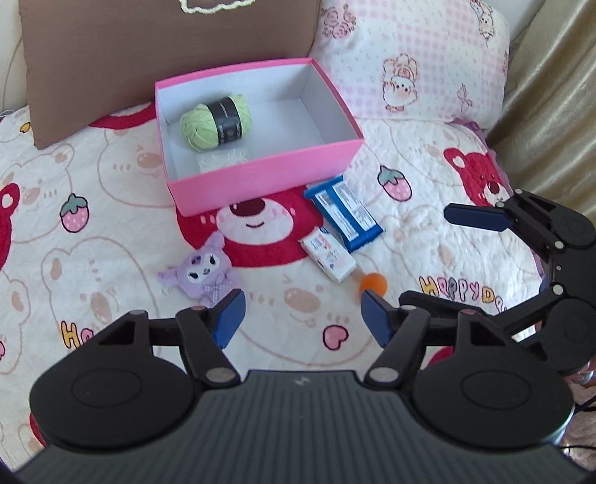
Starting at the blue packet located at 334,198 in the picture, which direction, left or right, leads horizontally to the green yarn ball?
left
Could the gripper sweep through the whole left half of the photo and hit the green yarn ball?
yes
